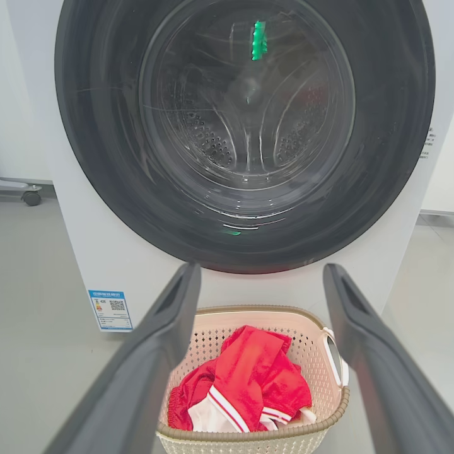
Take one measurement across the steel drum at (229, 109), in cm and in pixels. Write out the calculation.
Physical size: about 30.4 cm
Edges: (140, 108), (353, 112)
Size in pixels = sqrt((353 - 140)^2 + (112 - 108)^2) = 213 px
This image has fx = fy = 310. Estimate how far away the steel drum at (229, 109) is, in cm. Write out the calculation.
Depth = focal length * physical size / size in pixels = 310 * 30.4 / 213 = 44.2 cm
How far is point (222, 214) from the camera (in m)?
0.500
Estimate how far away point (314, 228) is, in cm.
49.2
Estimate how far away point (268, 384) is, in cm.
49.1
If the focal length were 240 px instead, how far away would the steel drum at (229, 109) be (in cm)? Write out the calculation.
Depth = focal length * physical size / size in pixels = 240 * 30.4 / 213 = 34.3 cm
